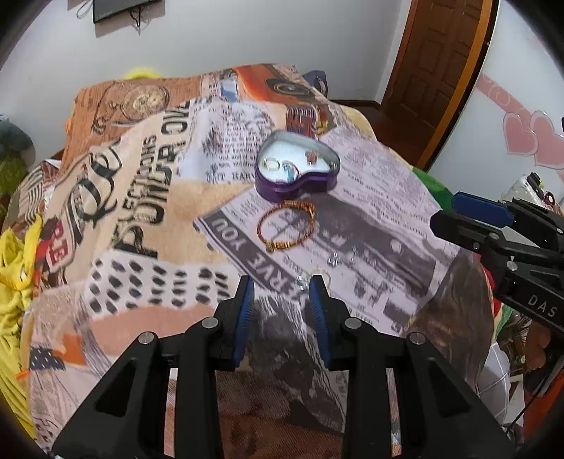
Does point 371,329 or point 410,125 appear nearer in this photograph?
point 371,329

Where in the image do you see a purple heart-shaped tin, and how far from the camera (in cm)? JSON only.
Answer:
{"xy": [296, 184], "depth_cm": 22.8}

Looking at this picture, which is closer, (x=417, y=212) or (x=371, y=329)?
(x=371, y=329)

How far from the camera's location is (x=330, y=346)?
68 millimetres

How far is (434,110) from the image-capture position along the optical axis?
1.280 meters

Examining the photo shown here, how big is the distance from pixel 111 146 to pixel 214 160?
0.174 meters

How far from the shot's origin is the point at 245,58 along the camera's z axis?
106.1 cm

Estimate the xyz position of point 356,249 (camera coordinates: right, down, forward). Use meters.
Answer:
(0.070, 0.020, 0.197)

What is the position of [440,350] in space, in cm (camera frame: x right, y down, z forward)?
(13.7, 10.6, 12.7)

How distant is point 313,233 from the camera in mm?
210

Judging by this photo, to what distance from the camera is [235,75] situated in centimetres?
57.8

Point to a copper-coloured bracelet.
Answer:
(286, 226)

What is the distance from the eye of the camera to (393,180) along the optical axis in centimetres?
27.5

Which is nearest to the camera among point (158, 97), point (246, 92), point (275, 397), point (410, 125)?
point (275, 397)

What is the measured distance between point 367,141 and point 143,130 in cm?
37.7

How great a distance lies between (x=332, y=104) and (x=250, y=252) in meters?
0.444

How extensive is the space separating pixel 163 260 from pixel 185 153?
0.461ft

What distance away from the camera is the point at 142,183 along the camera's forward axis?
22.1 centimetres

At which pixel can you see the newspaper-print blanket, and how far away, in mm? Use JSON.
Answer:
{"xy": [141, 212], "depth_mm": 169}

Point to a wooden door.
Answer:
[437, 71]

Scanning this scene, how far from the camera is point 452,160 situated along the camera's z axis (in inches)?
34.98
